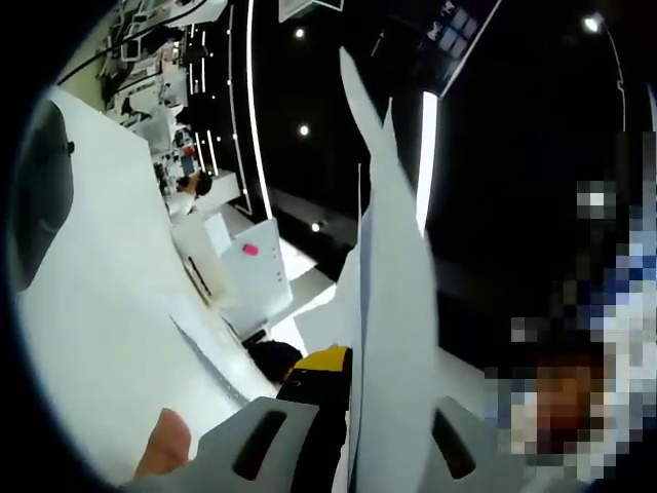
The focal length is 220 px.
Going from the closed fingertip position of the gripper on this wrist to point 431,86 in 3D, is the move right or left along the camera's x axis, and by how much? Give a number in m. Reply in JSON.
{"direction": "right", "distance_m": 0.268}

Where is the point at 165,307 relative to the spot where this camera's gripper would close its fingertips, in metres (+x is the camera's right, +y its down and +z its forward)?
(-0.243, 0.030, 0.084)

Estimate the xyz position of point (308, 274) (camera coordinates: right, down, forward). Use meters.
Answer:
(-0.740, 0.520, 4.188)

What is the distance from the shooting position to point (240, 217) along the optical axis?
18.406 ft

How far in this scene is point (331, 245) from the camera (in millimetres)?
3942

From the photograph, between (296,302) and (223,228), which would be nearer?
(223,228)

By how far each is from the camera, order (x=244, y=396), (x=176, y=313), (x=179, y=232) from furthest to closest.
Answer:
(x=179, y=232) > (x=244, y=396) > (x=176, y=313)

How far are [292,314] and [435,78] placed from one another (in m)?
3.50

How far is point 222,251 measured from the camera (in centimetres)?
108.8

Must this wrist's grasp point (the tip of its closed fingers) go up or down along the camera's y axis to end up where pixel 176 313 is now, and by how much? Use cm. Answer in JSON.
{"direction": "down", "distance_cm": 5.1}

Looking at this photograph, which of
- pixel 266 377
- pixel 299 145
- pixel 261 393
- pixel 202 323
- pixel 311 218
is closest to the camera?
pixel 202 323

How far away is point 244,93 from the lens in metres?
3.51

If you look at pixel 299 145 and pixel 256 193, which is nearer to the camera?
pixel 299 145

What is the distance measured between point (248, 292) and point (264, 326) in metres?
0.48

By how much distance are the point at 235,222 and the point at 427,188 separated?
5180mm

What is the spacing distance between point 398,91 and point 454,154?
0.92 metres

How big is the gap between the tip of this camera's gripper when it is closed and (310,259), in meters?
4.53

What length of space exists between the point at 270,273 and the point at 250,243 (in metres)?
0.34

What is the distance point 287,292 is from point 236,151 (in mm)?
4794

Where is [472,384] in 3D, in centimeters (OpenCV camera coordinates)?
(168.1, 181.1, 207.8)

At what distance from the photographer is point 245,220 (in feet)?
18.12

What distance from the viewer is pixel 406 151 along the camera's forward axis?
2.19 metres

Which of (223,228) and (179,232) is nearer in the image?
(179,232)

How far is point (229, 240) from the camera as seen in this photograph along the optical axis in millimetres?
1131

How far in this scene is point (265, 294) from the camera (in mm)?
1601

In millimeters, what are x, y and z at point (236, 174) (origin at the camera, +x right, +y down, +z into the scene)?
(-3131, -2117, 5350)

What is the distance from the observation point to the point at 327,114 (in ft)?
8.45
